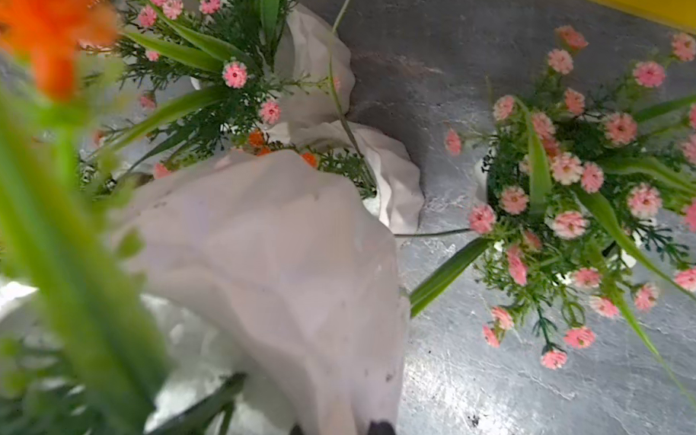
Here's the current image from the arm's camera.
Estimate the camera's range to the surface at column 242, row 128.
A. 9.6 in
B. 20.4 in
A. 9.6 in
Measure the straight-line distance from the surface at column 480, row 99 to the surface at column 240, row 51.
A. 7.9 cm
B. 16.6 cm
B. 16.6 cm
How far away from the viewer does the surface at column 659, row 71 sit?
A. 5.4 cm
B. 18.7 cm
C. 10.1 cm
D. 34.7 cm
B. 18.7 cm
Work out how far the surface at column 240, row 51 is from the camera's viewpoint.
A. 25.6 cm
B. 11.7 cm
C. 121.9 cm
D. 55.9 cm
A. 25.6 cm
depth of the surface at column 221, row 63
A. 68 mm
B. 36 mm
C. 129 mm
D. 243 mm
D. 243 mm
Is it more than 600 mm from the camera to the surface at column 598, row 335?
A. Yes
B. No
B. No
